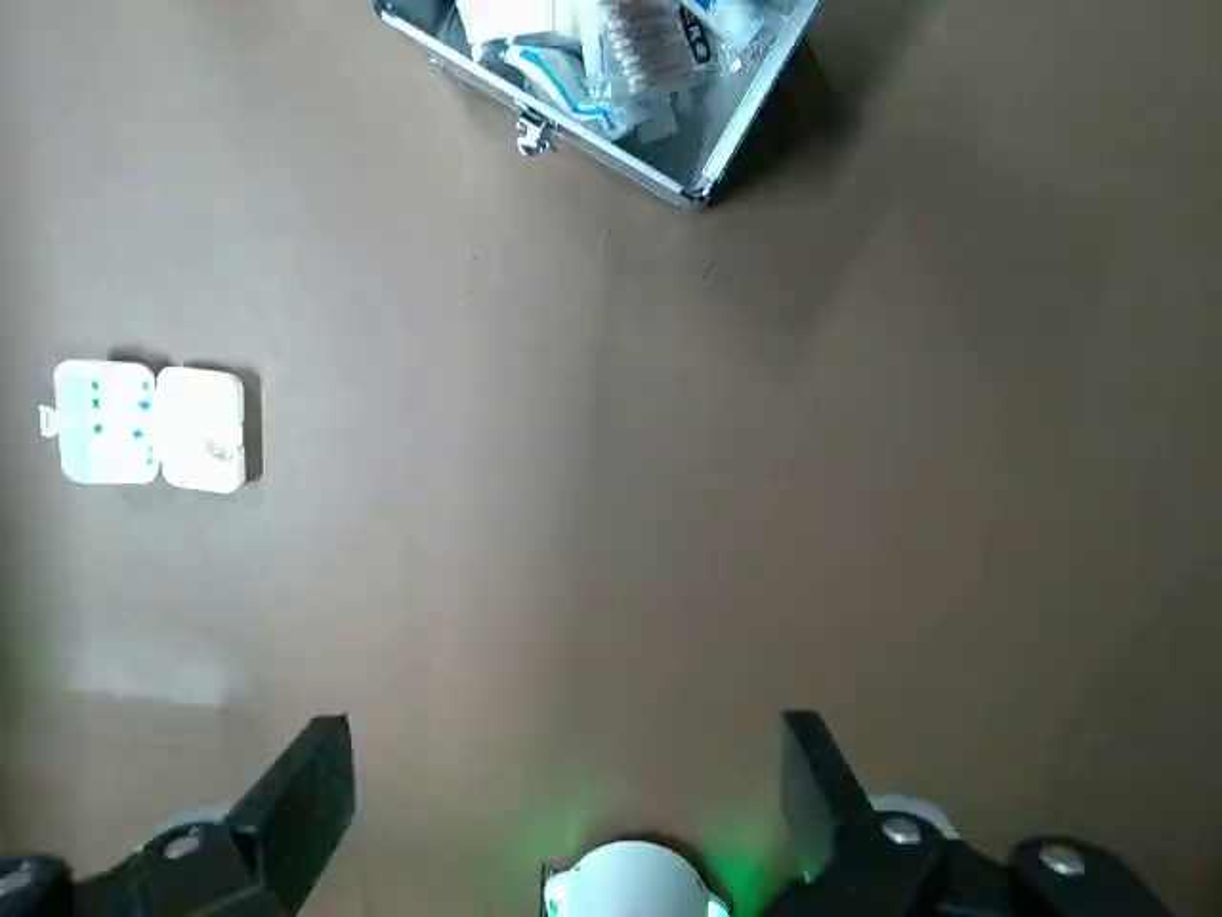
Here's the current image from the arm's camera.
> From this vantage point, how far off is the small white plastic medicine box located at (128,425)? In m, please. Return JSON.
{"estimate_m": 0.666}
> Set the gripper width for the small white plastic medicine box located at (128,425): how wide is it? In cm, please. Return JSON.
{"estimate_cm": 10.5}
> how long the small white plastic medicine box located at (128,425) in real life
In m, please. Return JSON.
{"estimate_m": 0.186}
